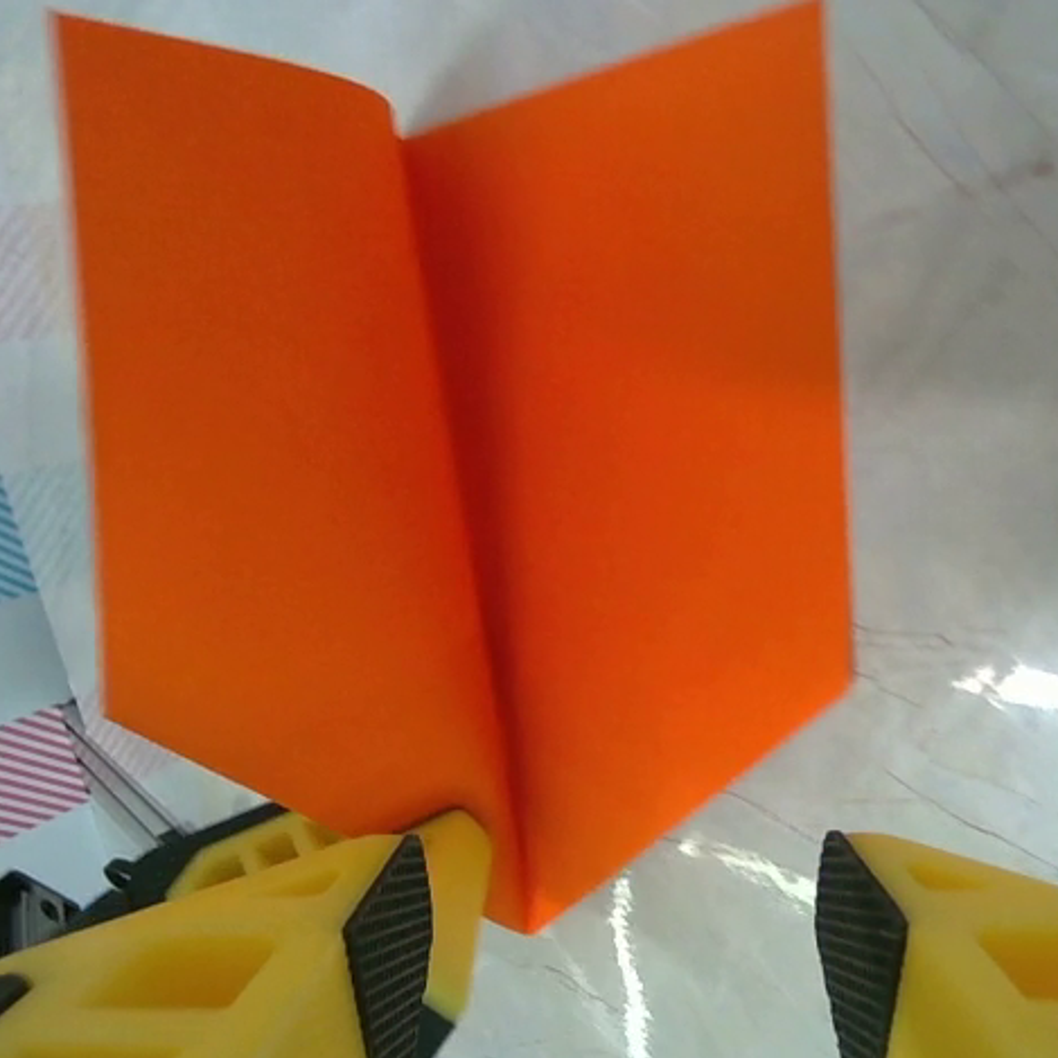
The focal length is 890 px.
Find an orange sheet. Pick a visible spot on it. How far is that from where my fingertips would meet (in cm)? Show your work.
Where the fingertips would meet: pixel (621, 878), depth: about 9.3 cm
Orange sheet: pixel (621, 283), depth: about 14.8 cm
Forward = object depth - fingertip depth = 14.8 - 9.3 = 5.5 cm
Right of the fingertips: about 0.1 cm
Down from the fingertips: about -7.9 cm
Total distance = sqrt(forward^2 + right^2 + down^2) = sqrt(5.5^2 + 0.1^2 + (-7.9)^2) = 9.6 cm
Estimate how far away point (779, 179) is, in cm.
12.4
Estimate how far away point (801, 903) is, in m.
0.17
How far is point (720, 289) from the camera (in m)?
0.14
